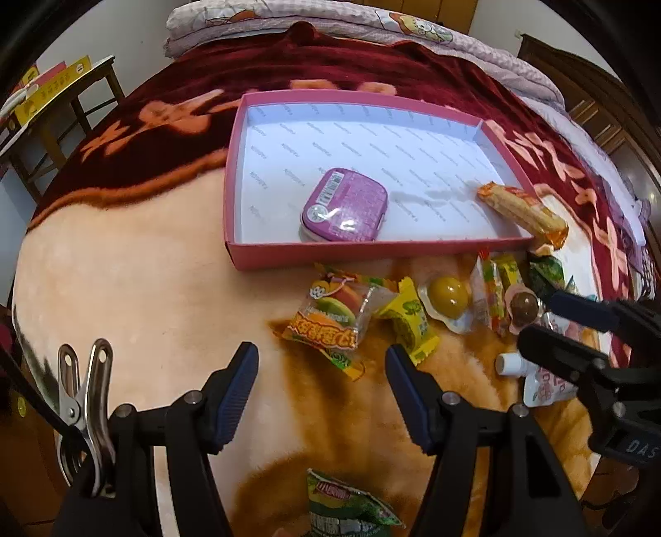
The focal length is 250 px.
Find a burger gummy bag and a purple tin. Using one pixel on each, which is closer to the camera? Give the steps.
Burger gummy bag: pixel (330, 316), depth: about 12.0 cm
Purple tin: pixel (345, 204), depth: about 15.1 cm
Comparison: 12.0 < 15.1
Closer to the camera: burger gummy bag
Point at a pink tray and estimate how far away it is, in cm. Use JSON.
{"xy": [288, 252], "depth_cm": 13.0}
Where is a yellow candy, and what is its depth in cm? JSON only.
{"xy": [408, 322], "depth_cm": 12.6}
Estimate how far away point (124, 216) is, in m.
0.162
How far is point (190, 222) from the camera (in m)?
0.162
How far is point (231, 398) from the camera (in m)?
0.079
